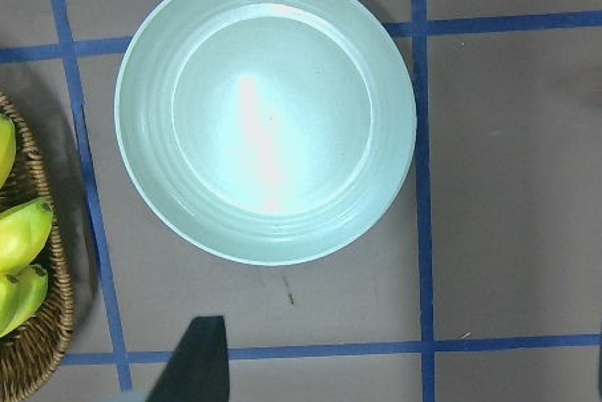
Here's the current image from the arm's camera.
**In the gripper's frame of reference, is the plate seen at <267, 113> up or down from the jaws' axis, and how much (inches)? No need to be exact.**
It's 1 in up in the gripper's frame.

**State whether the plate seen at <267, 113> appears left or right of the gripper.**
Hmm, left.

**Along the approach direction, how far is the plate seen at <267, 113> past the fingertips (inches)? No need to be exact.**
11 in ahead.

